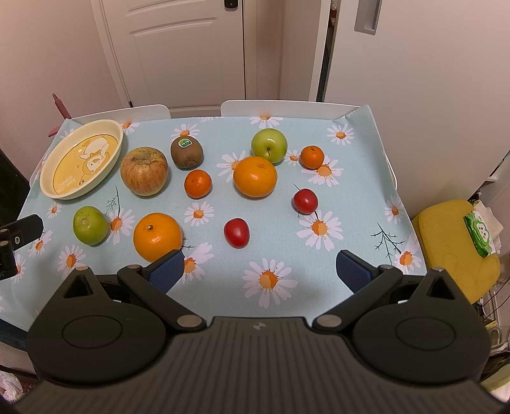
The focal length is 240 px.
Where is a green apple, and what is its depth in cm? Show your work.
Position in the image: (268, 143)
Edges: (253, 137), (286, 151)
Apparent size = √((286 − 253)² + (151 − 137)²) = 36 px
Actual size ≈ 5.3 cm
Distance = focal length × actual size ÷ apparent size = 240 × 5.3 ÷ 36 = 35.3 cm
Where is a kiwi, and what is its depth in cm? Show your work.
Position in the image: (186, 151)
Edges: (170, 153), (203, 151)
Apparent size = √((203 − 170)² + (153 − 151)²) = 33 px
Actual size ≈ 5.1 cm
Distance = focal length × actual size ÷ apparent size = 240 × 5.1 ÷ 33 = 37.1 cm
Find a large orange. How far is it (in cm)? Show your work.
Position in the image: (255, 175)
Edges: (237, 165), (273, 188)
Apparent size = √((273 − 237)² + (188 − 165)²) = 43 px
Actual size ≈ 5.7 cm
Distance = focal length × actual size ÷ apparent size = 240 × 5.7 ÷ 43 = 31.8 cm
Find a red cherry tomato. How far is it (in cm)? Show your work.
Position in the image: (236, 230)
Edges: (233, 218), (240, 247)
Apparent size = √((240 − 233)² + (247 − 218)²) = 30 px
Actual size ≈ 3.6 cm
Distance = focal length × actual size ÷ apparent size = 240 × 3.6 ÷ 30 = 28.8 cm
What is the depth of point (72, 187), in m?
0.338
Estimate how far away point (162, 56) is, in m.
1.095
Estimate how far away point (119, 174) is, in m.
0.362
